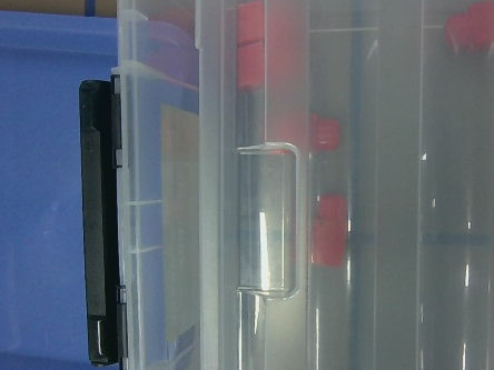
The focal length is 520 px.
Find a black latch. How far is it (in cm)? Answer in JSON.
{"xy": [99, 96], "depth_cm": 30.5}
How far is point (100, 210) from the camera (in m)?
0.307
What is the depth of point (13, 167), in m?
0.463
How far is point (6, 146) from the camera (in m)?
0.463
